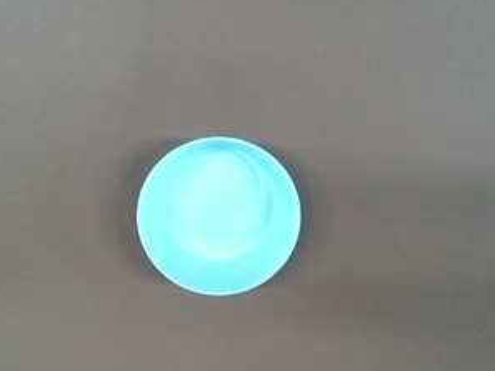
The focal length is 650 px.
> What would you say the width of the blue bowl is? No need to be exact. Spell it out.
One hundred twenty-one millimetres
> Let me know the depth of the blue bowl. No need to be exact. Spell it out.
Five hundred eleven millimetres
